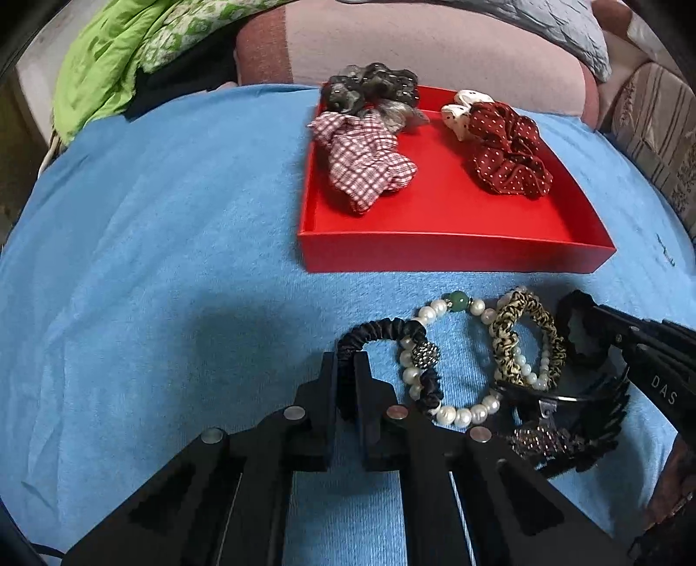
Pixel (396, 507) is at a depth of 3.7 inches.
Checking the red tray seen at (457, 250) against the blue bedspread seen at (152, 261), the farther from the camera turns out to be the blue bedspread.
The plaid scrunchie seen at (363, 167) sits 5.9 inches from the camera.
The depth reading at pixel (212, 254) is 6.3 inches.
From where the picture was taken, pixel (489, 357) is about 5.1 inches away.
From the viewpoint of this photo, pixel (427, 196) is 7.3 inches away.
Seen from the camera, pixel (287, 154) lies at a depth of 8.5 inches.
